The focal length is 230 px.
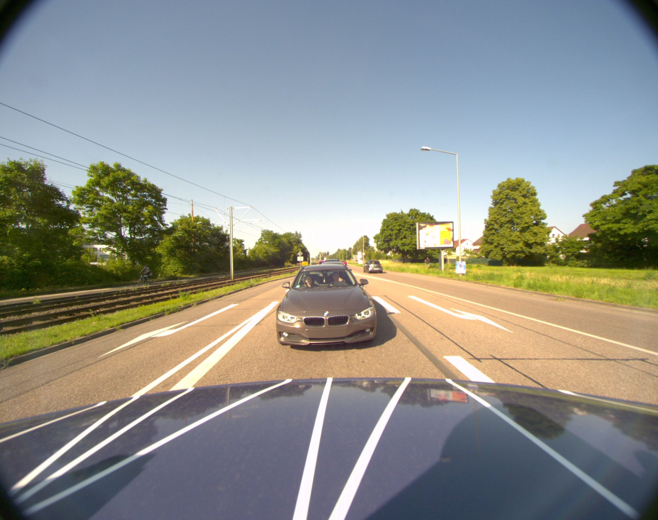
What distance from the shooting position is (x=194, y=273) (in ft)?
107

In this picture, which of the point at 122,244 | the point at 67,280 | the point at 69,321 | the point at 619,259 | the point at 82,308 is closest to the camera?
the point at 69,321

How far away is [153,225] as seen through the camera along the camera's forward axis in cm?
2270

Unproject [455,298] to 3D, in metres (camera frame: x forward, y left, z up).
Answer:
(9.62, -5.20, -1.50)

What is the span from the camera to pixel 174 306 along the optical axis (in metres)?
9.08

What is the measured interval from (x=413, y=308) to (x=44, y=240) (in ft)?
81.6

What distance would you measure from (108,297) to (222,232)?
30269 millimetres

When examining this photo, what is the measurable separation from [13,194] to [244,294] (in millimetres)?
16364

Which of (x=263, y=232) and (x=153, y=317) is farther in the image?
(x=263, y=232)

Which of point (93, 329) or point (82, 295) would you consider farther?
point (82, 295)

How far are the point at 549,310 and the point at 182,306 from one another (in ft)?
42.6

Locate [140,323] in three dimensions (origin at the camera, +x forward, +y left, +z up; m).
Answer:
(6.81, 5.61, -1.79)

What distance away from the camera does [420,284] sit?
50.0 feet

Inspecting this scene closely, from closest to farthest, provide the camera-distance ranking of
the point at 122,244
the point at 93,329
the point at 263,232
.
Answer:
1. the point at 93,329
2. the point at 122,244
3. the point at 263,232

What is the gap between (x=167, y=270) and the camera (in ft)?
98.2

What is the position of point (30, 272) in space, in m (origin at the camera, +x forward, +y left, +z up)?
(16.24, 21.05, -0.68)

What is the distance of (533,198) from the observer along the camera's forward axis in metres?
36.9

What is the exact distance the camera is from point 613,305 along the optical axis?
739cm

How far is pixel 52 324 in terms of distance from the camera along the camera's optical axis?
7.89 metres

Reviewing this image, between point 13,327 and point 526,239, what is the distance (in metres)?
49.4

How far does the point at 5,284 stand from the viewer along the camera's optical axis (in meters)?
14.7

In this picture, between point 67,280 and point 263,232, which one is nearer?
point 67,280

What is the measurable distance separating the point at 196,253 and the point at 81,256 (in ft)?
190
